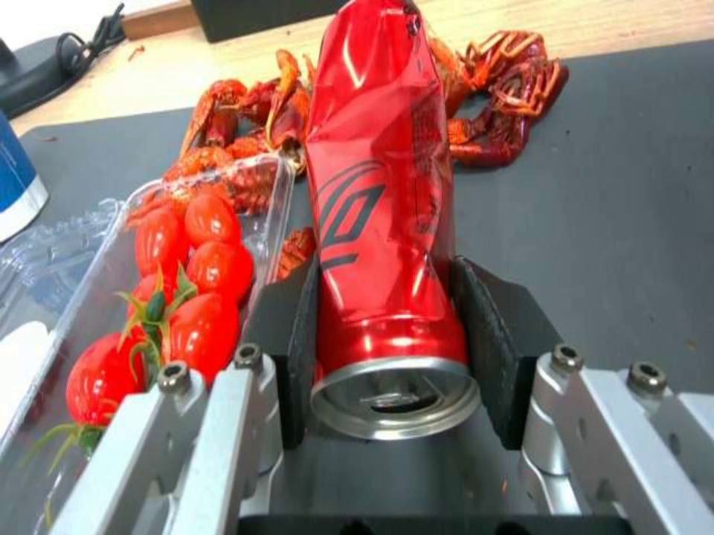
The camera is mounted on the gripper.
How far away from the viewer does the point at (490, 166) sit in cm? Answer in JSON. Answer: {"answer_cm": 20.9}
Where along the depth axis is the crushed red can at (379, 216), counting from the camera in cm? Answer in JSON. Answer: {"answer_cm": 11.6}
Camera-to-point at (409, 62) range in cm? Answer in JSON. Answer: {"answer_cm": 13.1}
Farther one, the point at (677, 176) or the point at (357, 105)? Answer in JSON. Answer: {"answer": "point at (677, 176)"}
Straight-line distance, the point at (20, 32) to the crushed red can at (379, 216) in cm? Answer in JSON. Answer: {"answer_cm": 78.0}
Which is the more faraway one, the point at (420, 414) or the point at (607, 215)? Answer in JSON. Answer: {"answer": "point at (607, 215)"}
